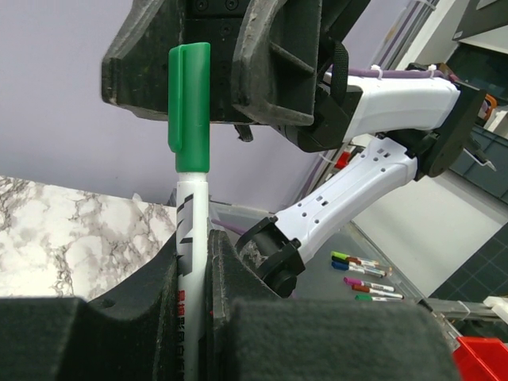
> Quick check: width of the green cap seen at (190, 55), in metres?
Approximately 0.013 metres.
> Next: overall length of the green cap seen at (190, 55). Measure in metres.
Roughly 0.039 metres.
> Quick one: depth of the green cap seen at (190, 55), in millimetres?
Estimated at 105 millimetres.
